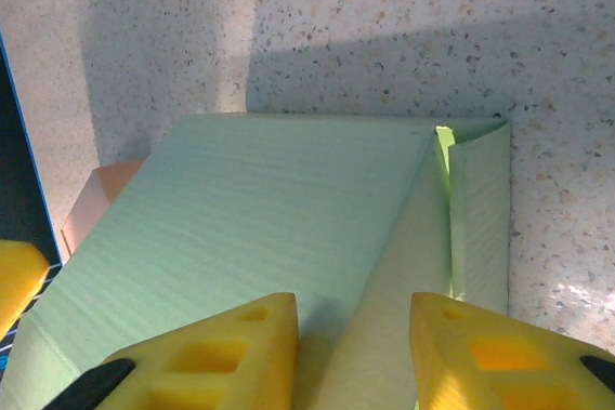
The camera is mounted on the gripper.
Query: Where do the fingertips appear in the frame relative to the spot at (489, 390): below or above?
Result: Above.
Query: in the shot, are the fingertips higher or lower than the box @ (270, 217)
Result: Lower.
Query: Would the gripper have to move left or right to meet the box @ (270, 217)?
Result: Left.
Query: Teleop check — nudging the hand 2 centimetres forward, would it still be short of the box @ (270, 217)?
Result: Yes.
